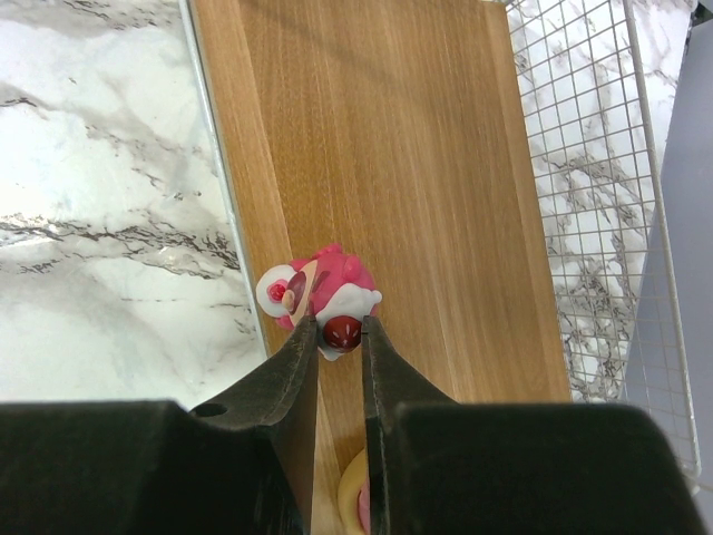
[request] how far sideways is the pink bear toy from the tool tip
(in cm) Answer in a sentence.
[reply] That's 0.5 cm to the left.
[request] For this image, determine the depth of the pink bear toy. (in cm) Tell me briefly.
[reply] Somewhere near 15.5 cm.
